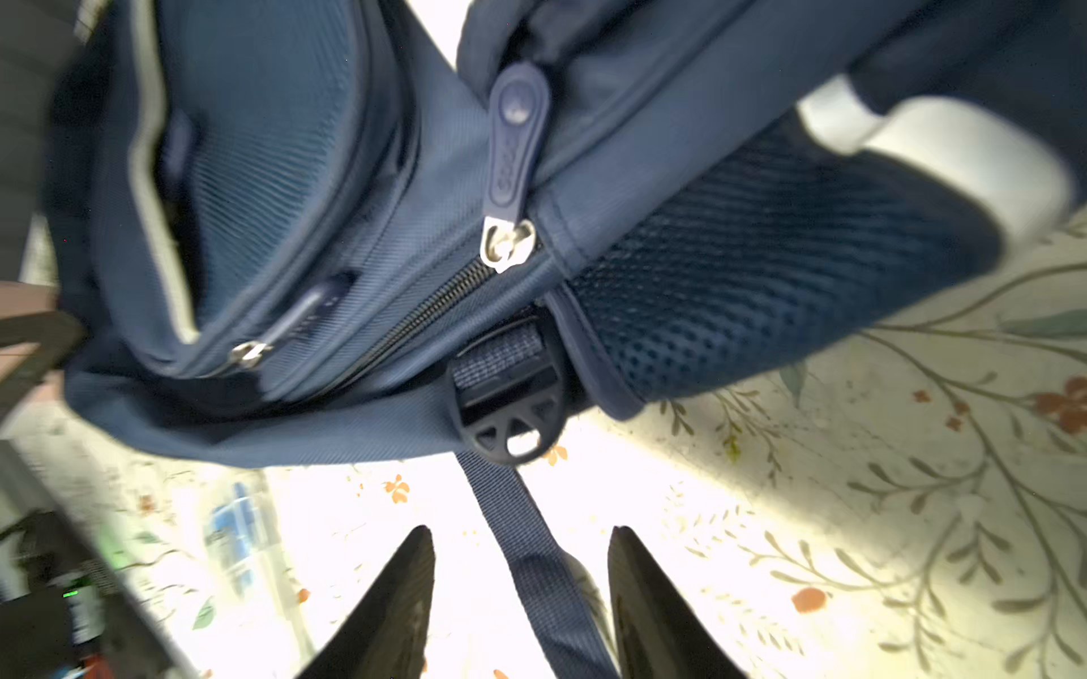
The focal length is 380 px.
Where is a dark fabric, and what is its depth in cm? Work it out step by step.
Pixel: (560, 618)
Endpoints: (512, 576), (564, 553)
Size in pixels = √((564 - 512)² + (576 - 553)²) = 57 px
Physical size ≈ 2.5 cm
Depth = focal length · physical size / size in pixels = 380 · 2.5 / 57 = 16.7 cm
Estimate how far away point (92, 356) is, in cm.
16.4
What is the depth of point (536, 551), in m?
0.166
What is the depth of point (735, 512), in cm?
14.1
